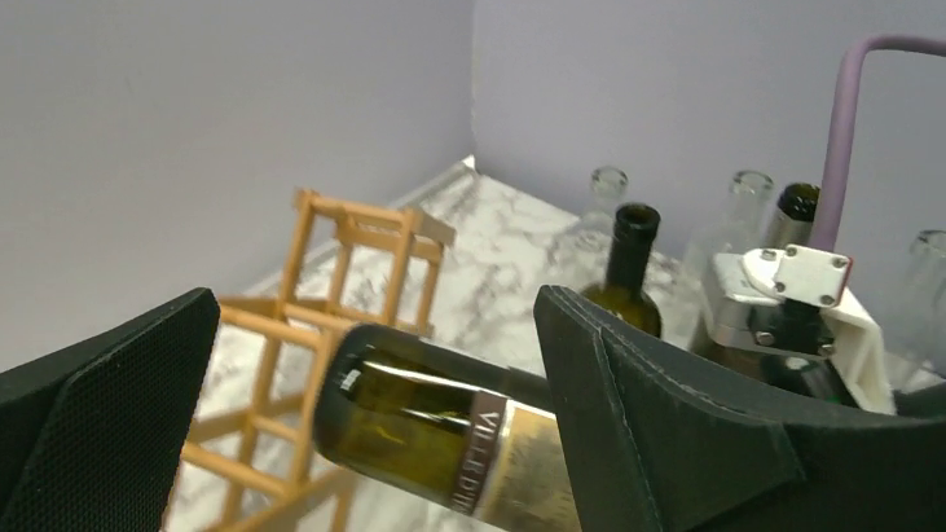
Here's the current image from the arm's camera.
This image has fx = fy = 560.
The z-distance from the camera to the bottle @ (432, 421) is 252mm.
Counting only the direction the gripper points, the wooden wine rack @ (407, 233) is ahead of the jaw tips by 226mm.
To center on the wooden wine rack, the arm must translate right.
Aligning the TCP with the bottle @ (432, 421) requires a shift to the right.
